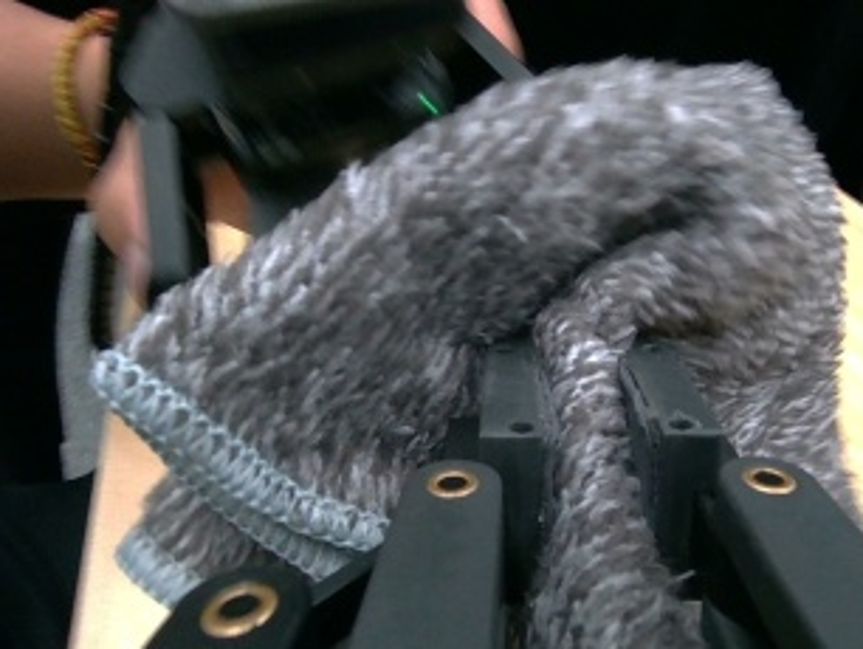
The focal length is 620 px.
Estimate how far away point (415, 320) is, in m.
0.085
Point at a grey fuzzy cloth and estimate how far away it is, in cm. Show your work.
Pixel: (517, 308)
Endpoints: (97, 385), (838, 361)
Apparent size = sqrt((838 - 97)^2 + (385 - 361)^2) = 741 px
True size ≈ 11.7 cm
Distance = focal length * true size / apparent size = 620 * 11.7 / 741 = 9.8 cm
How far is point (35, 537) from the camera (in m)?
0.275
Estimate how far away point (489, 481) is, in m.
0.068
